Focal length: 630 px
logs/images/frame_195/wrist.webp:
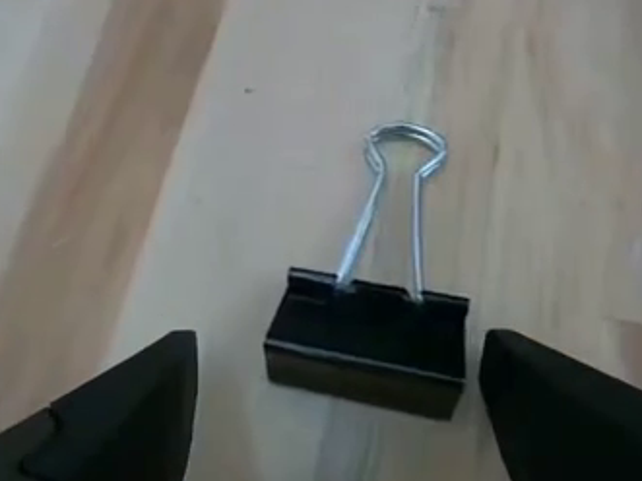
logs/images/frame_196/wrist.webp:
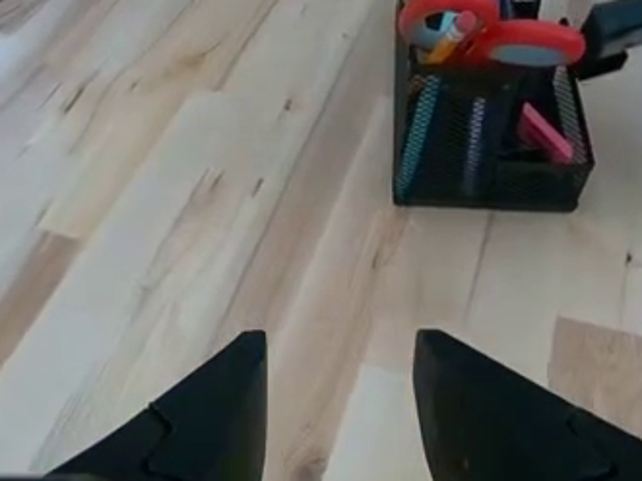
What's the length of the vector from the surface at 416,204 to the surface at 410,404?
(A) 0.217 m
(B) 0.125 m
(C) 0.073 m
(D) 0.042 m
B
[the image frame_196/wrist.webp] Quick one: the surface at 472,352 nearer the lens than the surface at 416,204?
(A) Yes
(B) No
A
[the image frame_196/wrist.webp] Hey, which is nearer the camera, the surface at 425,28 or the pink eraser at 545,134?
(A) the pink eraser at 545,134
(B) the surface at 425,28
B
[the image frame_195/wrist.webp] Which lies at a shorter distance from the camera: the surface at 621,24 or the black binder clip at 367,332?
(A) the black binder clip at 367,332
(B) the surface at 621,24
A
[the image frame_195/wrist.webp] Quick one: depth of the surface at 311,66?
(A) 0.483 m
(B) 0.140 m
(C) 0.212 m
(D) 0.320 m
B
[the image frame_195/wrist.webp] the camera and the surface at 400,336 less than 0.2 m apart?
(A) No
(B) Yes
B
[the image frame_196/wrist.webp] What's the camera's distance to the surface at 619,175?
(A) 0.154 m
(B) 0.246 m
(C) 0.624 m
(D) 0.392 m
D
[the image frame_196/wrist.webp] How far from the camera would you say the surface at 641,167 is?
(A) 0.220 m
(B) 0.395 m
B
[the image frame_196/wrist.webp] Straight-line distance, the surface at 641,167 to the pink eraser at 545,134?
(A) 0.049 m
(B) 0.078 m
B
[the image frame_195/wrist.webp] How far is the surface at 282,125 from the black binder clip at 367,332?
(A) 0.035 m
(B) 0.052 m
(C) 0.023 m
B
